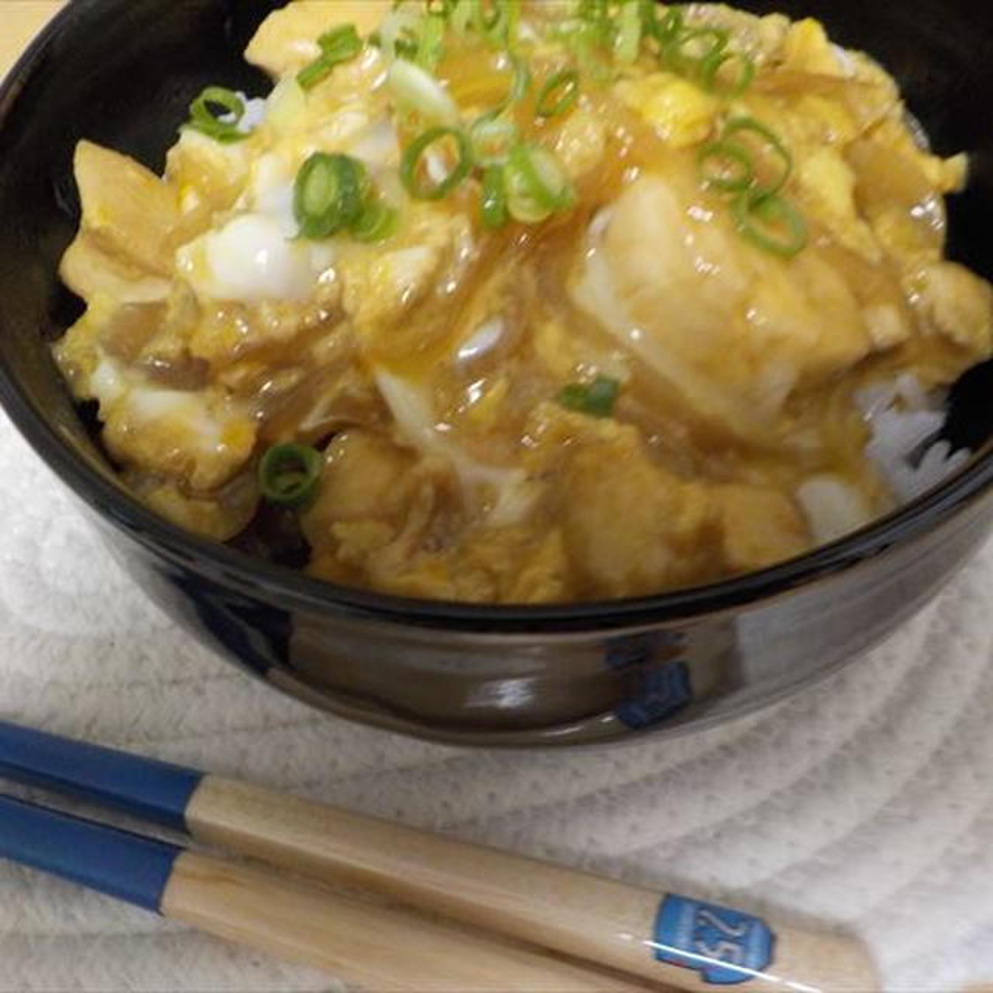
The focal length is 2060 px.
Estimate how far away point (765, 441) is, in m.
0.303
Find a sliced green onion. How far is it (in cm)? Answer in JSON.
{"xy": [328, 194], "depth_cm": 29.9}
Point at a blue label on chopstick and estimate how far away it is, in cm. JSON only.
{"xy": [712, 941], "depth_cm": 28.0}
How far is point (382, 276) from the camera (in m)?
0.296
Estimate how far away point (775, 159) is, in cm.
31.2
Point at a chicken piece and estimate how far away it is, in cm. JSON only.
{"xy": [716, 307], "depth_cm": 29.3}
